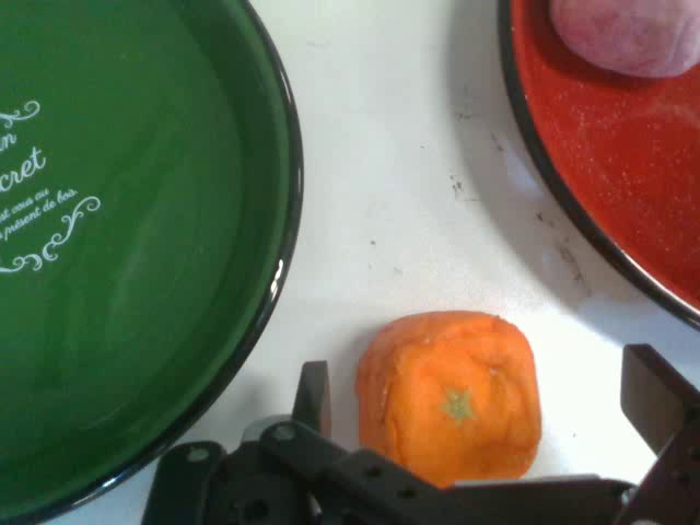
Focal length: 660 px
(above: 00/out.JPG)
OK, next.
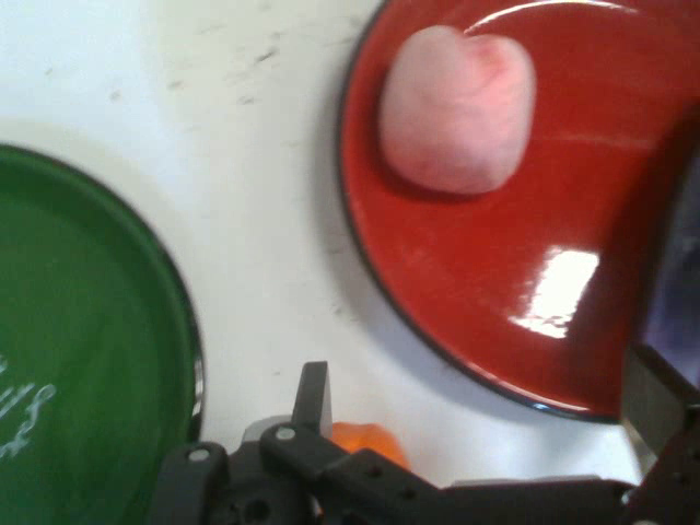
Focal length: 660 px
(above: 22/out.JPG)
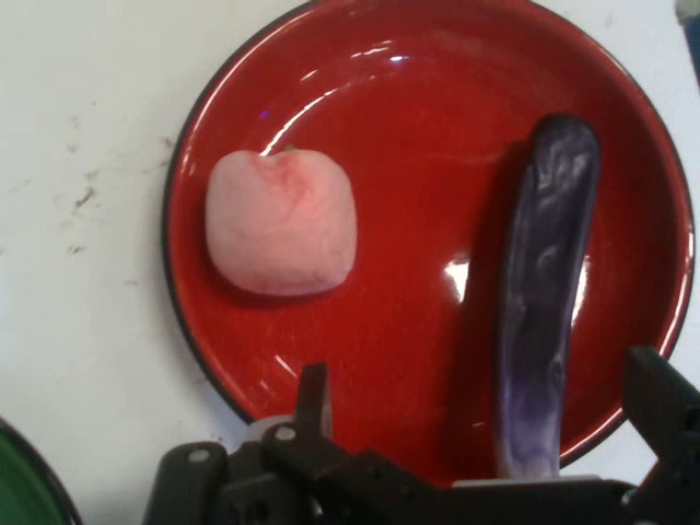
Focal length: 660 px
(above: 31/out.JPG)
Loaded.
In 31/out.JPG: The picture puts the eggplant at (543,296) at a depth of 0.286 meters.
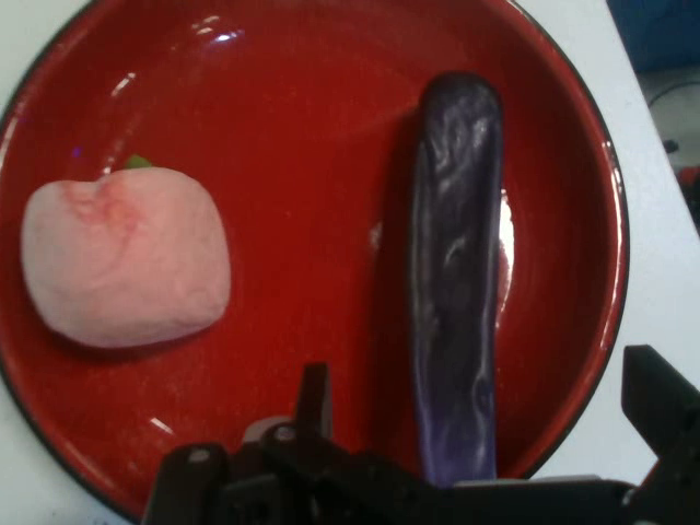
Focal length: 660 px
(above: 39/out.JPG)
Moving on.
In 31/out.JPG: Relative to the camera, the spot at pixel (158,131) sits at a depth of 0.338 meters.
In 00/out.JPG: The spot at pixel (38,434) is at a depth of 0.215 meters.
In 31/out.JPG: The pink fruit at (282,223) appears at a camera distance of 0.265 meters.
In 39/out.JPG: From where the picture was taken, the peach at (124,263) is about 0.208 meters away.
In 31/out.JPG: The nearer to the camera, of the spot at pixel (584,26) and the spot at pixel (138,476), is the spot at pixel (138,476).
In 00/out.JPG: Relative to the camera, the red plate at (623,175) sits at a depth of 0.254 meters.
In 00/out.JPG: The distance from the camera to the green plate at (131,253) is 0.232 meters.
